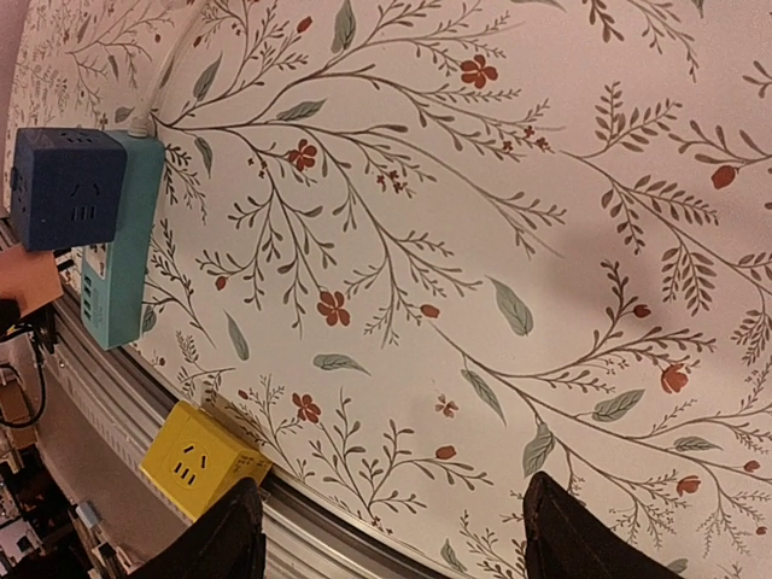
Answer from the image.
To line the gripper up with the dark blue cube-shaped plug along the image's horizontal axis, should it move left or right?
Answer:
left
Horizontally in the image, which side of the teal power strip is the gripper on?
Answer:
right
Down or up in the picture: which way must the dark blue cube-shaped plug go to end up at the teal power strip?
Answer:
down
